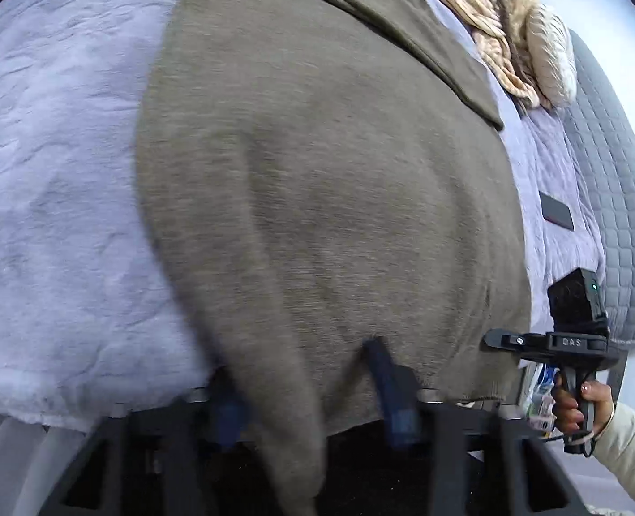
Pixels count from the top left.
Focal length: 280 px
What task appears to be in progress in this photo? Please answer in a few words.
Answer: Folding or arranging a knit garment
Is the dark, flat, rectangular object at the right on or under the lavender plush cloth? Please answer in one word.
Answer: On
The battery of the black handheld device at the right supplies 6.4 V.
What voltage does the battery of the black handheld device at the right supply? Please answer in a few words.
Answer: 6.4 V
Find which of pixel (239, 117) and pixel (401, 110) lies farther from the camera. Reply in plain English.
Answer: The farther one is pixel (401, 110).
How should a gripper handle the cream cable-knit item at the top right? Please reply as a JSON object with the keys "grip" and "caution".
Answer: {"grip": "gentle pinch on a generous fold of the fabric", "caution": "avoid snagging or pulling the knit stitches"}
